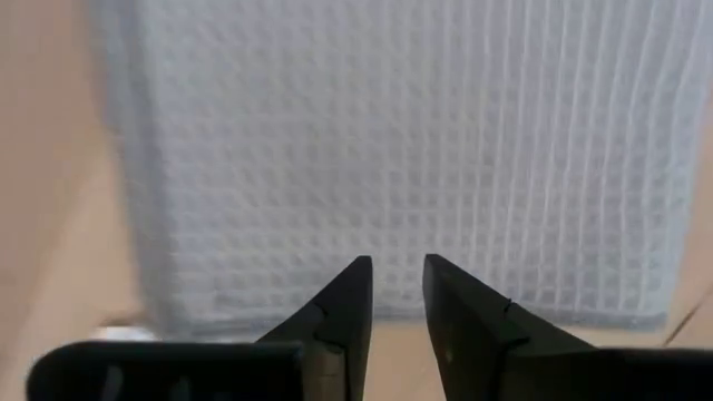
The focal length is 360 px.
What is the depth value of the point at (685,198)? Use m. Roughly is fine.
0.14m

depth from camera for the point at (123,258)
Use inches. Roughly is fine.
5in

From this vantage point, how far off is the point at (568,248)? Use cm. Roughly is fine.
14cm

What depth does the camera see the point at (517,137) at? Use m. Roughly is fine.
0.13m

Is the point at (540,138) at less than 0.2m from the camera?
yes

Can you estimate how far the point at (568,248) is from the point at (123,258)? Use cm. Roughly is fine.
17cm

